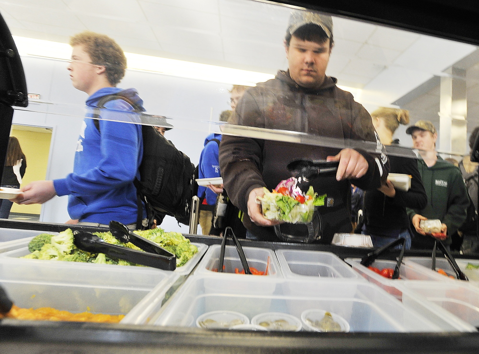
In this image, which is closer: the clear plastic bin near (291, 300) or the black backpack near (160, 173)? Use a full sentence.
For the clear plastic bin near (291, 300) versus the black backpack near (160, 173), closer to the camera is the clear plastic bin.

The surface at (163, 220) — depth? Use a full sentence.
Seen from the camera, the surface at (163, 220) lies at a depth of 93.9 centimeters.

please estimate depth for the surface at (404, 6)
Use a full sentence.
The z-distance from the camera to the surface at (404, 6) is 28.6 centimeters.

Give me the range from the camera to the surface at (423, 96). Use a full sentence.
The depth of the surface at (423, 96) is 39.5 centimeters.

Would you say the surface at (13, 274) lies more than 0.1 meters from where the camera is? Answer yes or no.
Yes.

